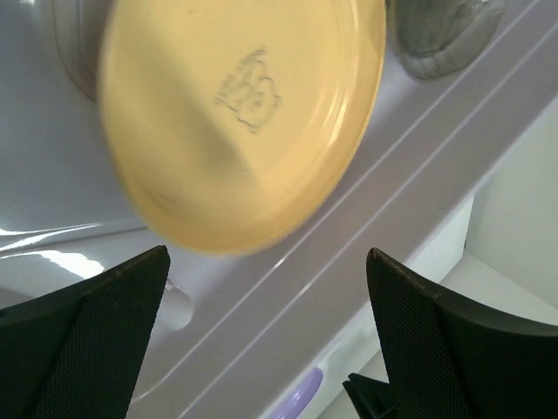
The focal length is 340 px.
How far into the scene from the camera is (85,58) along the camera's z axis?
0.15 meters

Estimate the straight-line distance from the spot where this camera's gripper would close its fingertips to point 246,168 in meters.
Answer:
0.10

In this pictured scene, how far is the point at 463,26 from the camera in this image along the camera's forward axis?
0.936ft

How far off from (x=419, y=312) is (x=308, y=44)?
0.594 ft

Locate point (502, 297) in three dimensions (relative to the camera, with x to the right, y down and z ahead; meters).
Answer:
(0.580, 0.219, 0.880)

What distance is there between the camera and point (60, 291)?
0.09 metres

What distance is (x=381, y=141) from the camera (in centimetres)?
29.5

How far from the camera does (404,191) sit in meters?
0.27

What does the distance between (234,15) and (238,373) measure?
230 mm

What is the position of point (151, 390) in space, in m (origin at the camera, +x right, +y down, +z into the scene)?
(-0.097, 0.135, 0.258)

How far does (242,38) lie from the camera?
0.607 feet

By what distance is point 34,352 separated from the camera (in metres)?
0.07

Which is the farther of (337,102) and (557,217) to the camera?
(557,217)

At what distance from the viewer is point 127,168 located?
0.18 metres

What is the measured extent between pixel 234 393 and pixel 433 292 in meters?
0.20

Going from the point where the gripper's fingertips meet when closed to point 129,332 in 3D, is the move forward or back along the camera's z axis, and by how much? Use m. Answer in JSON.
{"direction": "back", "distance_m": 0.040}

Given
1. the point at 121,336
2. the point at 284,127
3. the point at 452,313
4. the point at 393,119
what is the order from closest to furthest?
1. the point at 452,313
2. the point at 121,336
3. the point at 284,127
4. the point at 393,119

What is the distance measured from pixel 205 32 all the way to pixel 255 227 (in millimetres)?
131

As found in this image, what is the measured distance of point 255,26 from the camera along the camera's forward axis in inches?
7.32

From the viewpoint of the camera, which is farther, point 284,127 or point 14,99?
point 284,127

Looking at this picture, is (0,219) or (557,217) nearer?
(0,219)

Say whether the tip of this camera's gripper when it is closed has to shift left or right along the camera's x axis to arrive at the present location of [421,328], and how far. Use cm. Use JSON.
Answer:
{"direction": "right", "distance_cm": 4.3}

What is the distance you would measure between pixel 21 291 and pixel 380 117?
29.0 centimetres

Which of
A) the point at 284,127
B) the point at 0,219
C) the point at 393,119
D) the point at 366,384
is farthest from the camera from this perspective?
the point at 366,384

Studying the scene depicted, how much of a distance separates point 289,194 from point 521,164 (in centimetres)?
51.9

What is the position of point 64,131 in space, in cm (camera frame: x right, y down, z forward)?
(-10.2, -3.9, 16.1)

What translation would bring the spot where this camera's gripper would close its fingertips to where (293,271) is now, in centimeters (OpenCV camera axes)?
(1.7, 2.9, 12.0)
